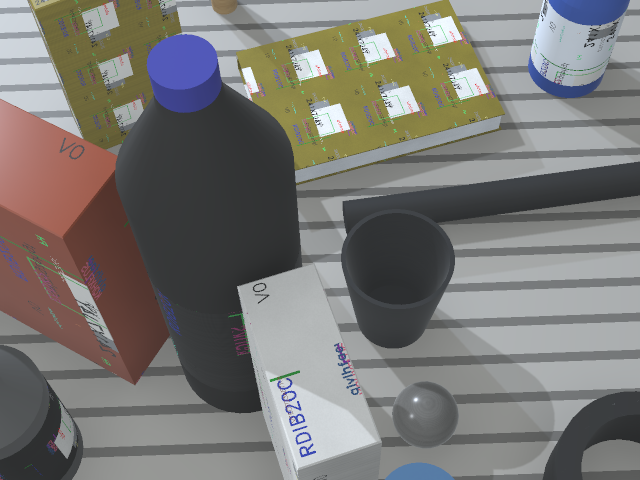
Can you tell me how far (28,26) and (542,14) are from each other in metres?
0.423

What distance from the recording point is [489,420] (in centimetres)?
66.7

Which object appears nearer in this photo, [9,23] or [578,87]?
[578,87]

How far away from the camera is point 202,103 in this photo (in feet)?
1.408

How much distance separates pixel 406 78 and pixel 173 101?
1.270ft

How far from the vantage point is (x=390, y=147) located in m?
0.760

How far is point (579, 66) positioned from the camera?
2.504ft

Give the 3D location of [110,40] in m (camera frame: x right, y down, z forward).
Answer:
(-0.144, -0.137, 0.689)

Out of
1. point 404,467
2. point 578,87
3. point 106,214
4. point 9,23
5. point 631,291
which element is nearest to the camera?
point 404,467

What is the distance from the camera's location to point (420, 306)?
24.30 inches

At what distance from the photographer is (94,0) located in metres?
0.653

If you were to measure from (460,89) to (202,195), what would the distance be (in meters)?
0.371

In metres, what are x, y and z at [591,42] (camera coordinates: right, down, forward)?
(0.200, -0.145, 0.740)

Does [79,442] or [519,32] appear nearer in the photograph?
[79,442]

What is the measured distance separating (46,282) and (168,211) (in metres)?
0.160

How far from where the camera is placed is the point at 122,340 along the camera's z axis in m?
0.632

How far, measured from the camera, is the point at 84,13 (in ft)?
2.160

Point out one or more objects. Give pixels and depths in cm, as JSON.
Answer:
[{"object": "cup", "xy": [396, 274], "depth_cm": 70.3}, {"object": "ball", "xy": [425, 414], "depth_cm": 62.7}]
